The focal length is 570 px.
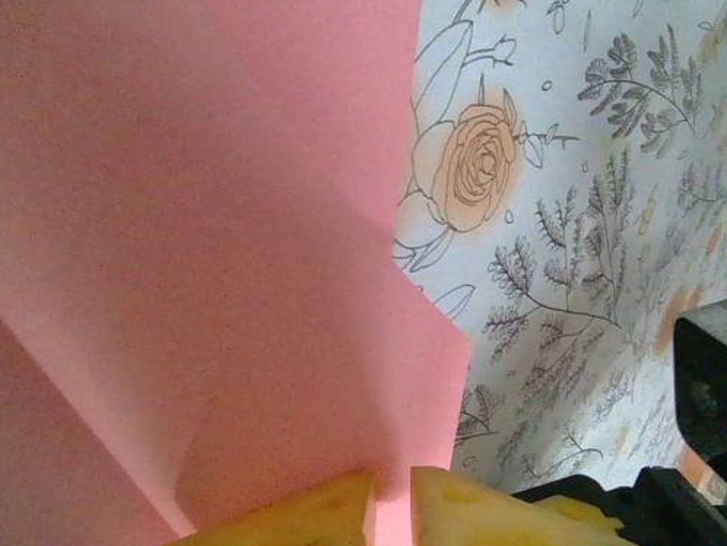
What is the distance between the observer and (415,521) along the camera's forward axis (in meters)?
0.078

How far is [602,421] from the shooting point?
25.1 cm

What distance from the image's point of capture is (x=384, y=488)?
0.314ft

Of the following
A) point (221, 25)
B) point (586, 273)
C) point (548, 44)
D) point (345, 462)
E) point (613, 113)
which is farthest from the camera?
point (586, 273)

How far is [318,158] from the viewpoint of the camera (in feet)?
0.273

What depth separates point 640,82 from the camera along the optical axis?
0.163 meters

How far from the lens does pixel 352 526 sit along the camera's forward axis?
0.070 meters

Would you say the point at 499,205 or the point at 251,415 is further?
the point at 499,205

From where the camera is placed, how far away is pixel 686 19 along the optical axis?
0.175 m

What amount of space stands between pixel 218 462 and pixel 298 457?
12 millimetres

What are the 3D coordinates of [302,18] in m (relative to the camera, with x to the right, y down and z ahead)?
(-0.008, -0.033, 0.075)

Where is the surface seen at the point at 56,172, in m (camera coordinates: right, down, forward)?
(-0.030, -0.010, 0.057)

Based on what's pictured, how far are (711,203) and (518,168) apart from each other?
7.80 inches

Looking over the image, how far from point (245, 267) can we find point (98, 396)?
0.023 m

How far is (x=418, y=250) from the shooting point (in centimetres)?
11.0

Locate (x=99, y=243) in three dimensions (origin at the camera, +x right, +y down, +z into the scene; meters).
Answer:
(-0.028, -0.003, 0.062)

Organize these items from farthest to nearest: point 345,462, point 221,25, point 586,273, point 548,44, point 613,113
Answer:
1. point 586,273
2. point 613,113
3. point 548,44
4. point 345,462
5. point 221,25

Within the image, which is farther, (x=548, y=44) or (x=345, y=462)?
(x=548, y=44)

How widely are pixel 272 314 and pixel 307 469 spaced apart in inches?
1.00

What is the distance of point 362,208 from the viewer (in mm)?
93

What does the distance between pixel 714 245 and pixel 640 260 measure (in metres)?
0.129
